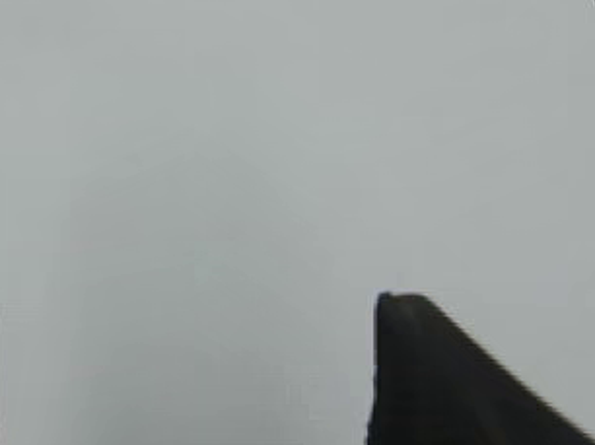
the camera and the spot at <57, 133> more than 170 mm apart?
Yes.
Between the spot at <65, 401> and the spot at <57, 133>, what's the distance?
121 mm.
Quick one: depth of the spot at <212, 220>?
389 mm.
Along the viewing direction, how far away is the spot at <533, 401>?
97 mm.
